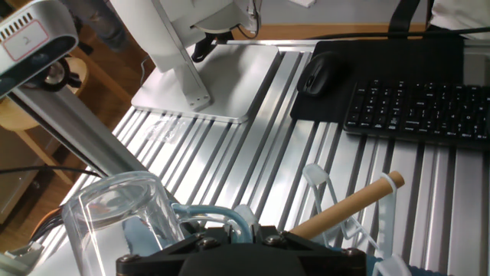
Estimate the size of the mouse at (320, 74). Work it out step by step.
Actual size ≈ 9.8 cm
Edge pixels: (302, 93), (340, 55)
Size in pixels = √((340 - 302)² + (93 - 55)²) = 54 px
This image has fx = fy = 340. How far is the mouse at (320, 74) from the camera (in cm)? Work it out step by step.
Distance = focal length · actual size / size in pixels = 340 · 9.8 / 54 = 61.7 cm
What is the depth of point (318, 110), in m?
0.594
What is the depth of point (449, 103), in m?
0.503
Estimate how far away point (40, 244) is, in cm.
59.4
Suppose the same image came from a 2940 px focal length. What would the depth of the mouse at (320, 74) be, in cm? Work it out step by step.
Distance = focal length · actual size / size in pixels = 2940 · 9.8 / 54 = 533.6 cm
